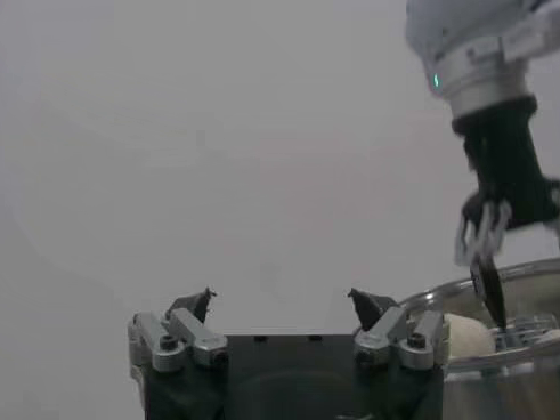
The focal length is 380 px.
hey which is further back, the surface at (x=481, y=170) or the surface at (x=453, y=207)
The surface at (x=453, y=207)
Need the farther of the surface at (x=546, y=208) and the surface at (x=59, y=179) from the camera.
The surface at (x=59, y=179)
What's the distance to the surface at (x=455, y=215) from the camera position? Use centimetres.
71.8 centimeters
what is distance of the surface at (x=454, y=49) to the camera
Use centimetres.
30.4 centimeters
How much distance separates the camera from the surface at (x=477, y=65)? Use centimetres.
29.4 centimeters
